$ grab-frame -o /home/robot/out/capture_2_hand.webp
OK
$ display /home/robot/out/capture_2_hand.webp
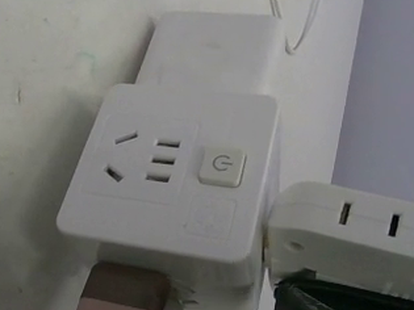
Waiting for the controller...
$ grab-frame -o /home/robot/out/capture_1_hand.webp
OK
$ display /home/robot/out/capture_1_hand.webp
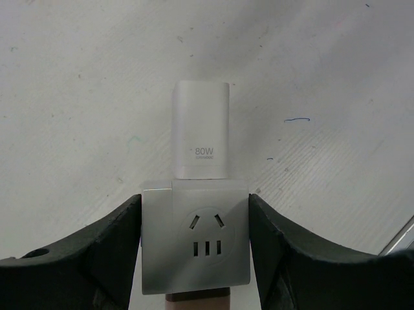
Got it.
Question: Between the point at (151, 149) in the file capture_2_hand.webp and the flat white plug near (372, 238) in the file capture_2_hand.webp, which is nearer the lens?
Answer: The flat white plug near (372, 238) in the file capture_2_hand.webp.

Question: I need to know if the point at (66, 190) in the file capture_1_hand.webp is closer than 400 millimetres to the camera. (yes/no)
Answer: Yes.

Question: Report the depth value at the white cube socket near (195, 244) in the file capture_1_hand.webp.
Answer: 130 millimetres.

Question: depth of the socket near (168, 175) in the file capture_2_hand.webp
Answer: 153 millimetres.

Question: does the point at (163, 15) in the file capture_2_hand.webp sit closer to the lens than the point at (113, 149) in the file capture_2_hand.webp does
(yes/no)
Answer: No.

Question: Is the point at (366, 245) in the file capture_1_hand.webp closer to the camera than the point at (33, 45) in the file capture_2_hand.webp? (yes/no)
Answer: No.

